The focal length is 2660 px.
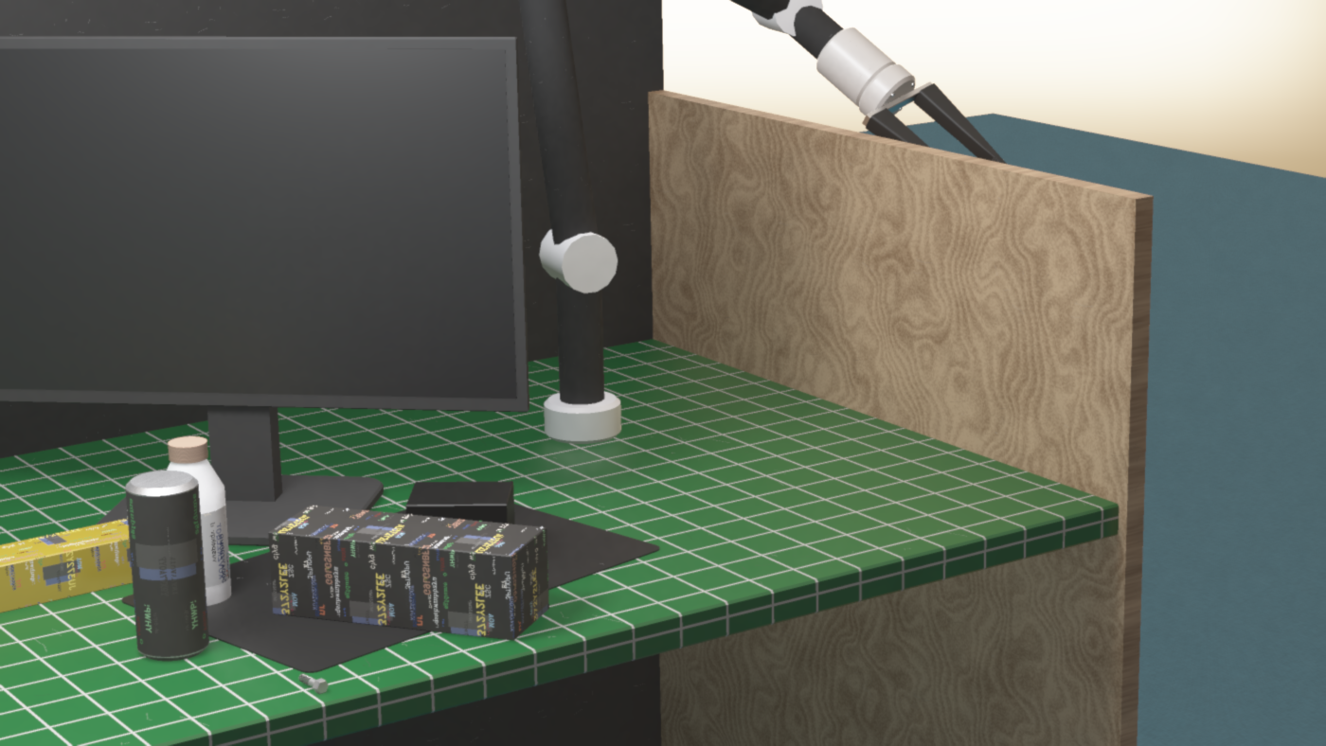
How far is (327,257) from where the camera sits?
2.224 meters

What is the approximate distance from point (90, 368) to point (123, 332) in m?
0.045

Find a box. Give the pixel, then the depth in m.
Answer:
(410,571), 2.005 m

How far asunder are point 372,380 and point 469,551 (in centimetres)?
30.9

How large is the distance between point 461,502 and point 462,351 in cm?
15.9

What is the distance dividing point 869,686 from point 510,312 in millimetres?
648

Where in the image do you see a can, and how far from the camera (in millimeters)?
(168,565), 1943 millimeters

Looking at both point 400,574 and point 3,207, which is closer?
point 400,574

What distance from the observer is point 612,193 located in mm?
2801

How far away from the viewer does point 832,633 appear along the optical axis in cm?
267.7

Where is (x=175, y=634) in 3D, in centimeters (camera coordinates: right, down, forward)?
(-35.9, 19.3, 195.8)

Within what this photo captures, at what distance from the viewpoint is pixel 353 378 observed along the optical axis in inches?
88.54

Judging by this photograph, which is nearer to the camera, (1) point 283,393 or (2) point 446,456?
(1) point 283,393

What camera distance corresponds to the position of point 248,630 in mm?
2023

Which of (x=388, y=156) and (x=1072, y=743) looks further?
(x=1072, y=743)

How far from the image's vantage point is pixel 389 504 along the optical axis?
91.49 inches

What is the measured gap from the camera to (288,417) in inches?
102.33

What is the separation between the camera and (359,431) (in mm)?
2546

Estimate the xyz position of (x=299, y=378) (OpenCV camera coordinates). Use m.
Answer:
(-0.309, 0.004, 2.256)
